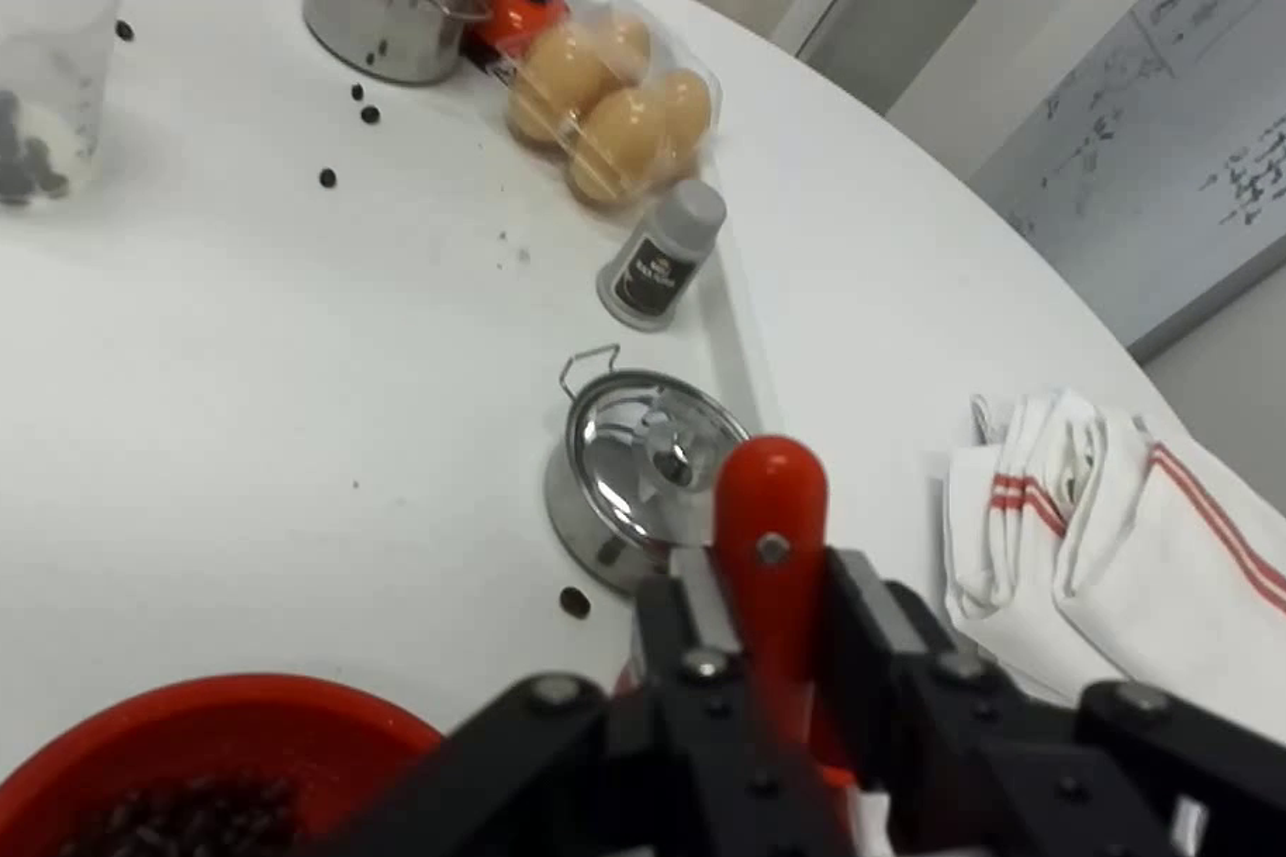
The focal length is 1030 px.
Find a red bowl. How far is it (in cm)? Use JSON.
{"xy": [265, 733], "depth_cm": 29.6}
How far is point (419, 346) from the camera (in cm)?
45.4
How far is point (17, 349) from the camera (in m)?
0.372
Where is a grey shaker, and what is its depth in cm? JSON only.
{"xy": [664, 254], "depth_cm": 49.0}
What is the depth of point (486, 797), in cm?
10.2
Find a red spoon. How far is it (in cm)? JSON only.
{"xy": [773, 519], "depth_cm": 16.2}
